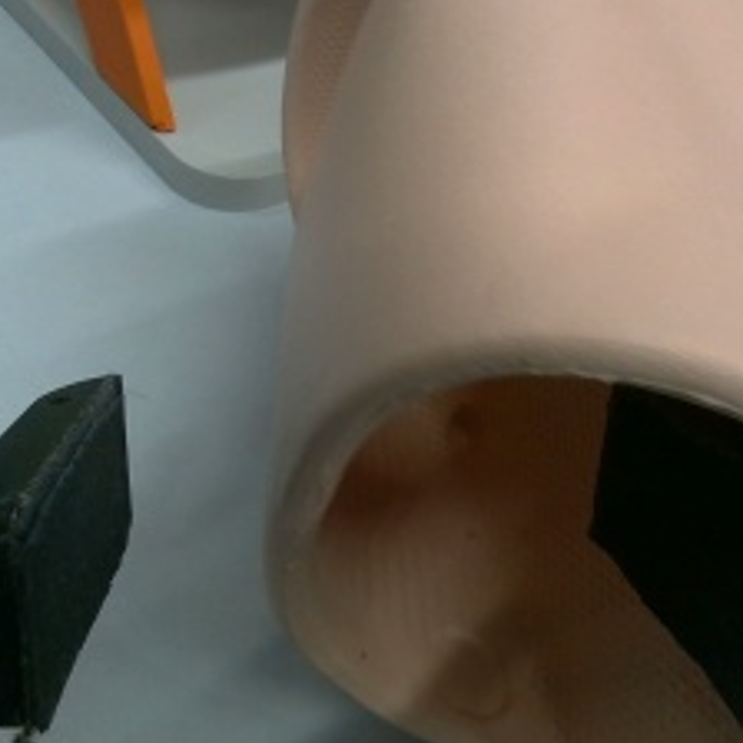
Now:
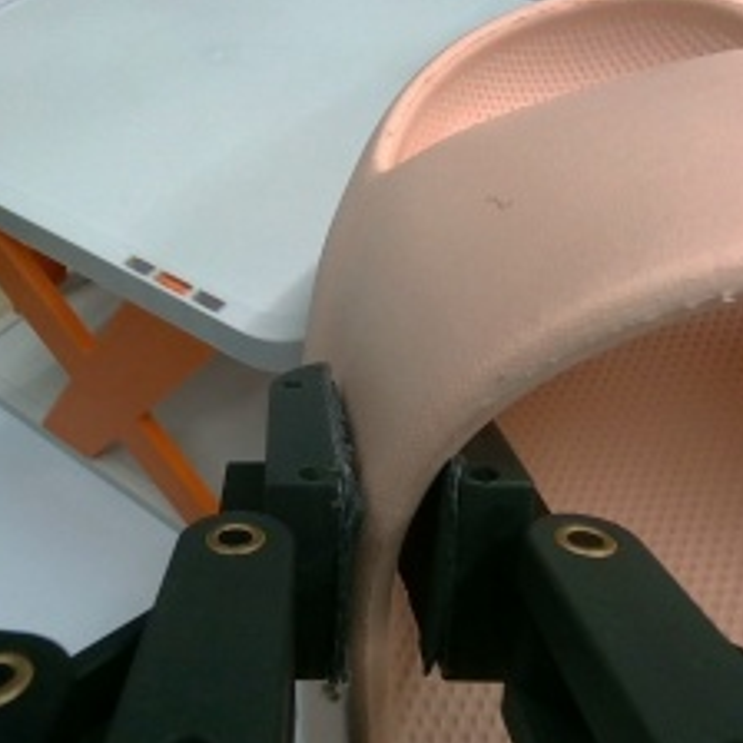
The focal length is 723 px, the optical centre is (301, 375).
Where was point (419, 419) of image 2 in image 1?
moved
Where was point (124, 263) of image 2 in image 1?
out of view
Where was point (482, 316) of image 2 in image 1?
moved
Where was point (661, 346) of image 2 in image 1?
out of view
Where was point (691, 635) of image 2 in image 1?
on the gripper
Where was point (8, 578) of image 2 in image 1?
out of view
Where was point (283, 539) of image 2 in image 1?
on the gripper
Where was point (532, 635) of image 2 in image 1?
on the gripper
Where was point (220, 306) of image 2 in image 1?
out of view
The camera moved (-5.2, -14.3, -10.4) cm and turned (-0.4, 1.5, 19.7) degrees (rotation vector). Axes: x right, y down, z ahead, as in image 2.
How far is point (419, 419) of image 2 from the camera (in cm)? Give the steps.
Match in image 1: it moved, so can't triangulate
Depth ≈ 8.1 cm
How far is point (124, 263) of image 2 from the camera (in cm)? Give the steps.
Match in image 1: out of view, so can't triangulate
Depth ≈ 21.1 cm
